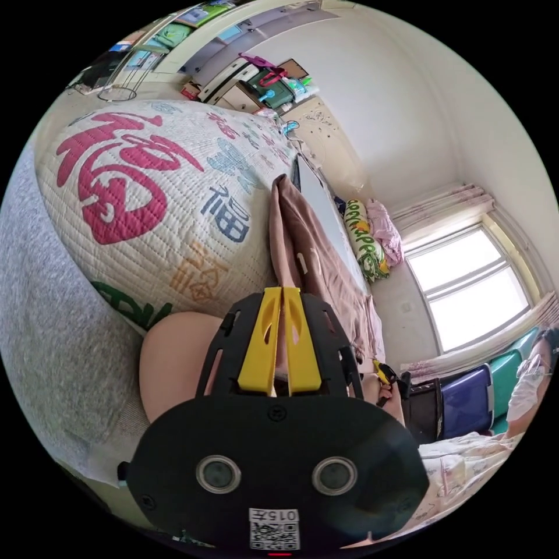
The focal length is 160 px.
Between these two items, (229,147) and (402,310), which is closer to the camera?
(229,147)

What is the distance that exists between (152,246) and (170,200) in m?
0.069

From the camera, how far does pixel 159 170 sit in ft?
0.524

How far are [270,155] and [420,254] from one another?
10.685 feet

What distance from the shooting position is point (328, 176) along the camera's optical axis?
258.2cm

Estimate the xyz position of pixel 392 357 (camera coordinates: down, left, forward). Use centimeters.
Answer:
(95.5, -145.8, 171.9)

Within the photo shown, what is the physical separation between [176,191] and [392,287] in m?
2.812

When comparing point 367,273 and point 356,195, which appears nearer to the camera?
point 367,273

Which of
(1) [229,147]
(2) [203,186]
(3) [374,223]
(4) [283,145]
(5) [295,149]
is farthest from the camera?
(3) [374,223]

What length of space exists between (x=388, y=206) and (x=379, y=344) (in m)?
3.187

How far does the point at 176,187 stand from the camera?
0.602 feet

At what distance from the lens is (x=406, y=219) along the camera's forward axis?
247.0cm

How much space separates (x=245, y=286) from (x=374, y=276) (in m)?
2.581

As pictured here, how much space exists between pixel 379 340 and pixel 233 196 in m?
1.418

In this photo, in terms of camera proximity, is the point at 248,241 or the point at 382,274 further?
the point at 382,274

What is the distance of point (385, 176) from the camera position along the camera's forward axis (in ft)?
7.885

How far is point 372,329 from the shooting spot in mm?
1104

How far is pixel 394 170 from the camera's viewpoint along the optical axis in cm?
226.2

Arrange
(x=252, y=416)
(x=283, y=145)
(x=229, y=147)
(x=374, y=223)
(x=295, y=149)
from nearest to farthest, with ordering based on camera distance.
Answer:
(x=252, y=416)
(x=229, y=147)
(x=283, y=145)
(x=295, y=149)
(x=374, y=223)

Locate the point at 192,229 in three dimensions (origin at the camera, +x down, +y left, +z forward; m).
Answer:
(-0.080, 0.128, 0.208)

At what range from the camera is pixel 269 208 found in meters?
0.407

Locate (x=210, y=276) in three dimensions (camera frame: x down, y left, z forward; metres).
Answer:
(-0.012, 0.111, 0.244)

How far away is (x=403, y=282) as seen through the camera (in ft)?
7.015
